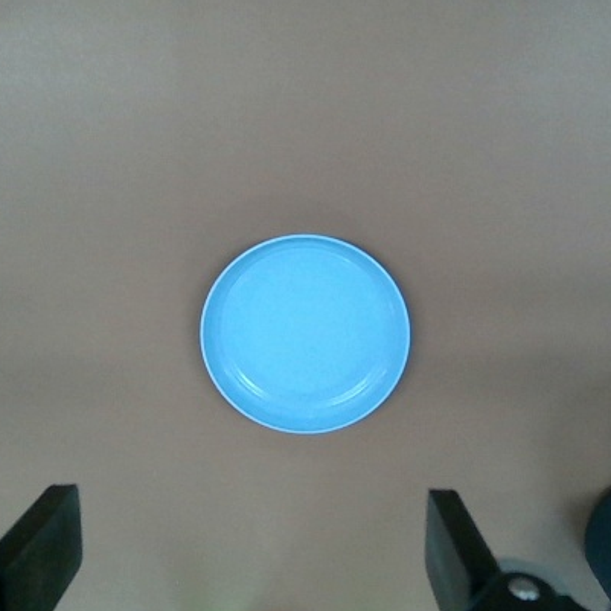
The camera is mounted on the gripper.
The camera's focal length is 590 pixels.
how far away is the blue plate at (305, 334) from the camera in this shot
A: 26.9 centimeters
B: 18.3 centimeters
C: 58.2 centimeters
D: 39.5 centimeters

C

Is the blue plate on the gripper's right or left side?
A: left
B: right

B

